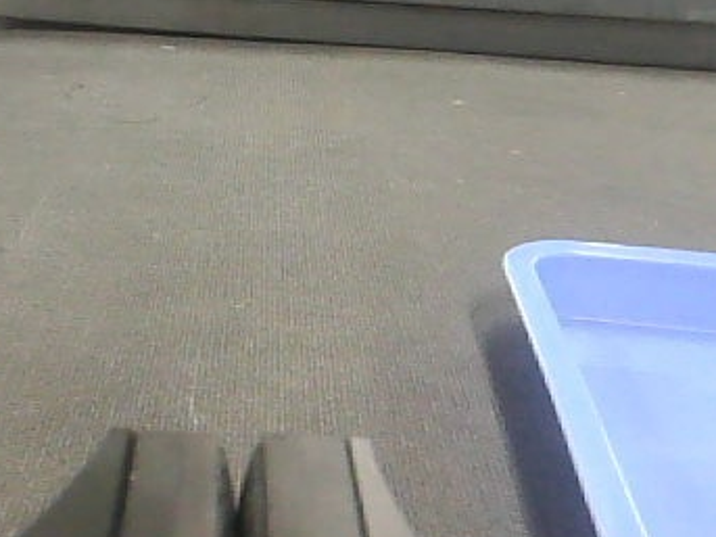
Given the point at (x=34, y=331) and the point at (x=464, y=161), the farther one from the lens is the point at (x=464, y=161).
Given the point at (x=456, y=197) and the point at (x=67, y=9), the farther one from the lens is the point at (x=67, y=9).
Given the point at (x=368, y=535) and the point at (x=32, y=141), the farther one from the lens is the point at (x=32, y=141).
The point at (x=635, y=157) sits 76.2 centimetres from the camera.
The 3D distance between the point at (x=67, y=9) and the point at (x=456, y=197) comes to 52.7 centimetres.
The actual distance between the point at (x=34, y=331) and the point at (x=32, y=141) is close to 28.2 centimetres.
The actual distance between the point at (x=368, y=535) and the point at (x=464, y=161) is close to 63.1 centimetres.
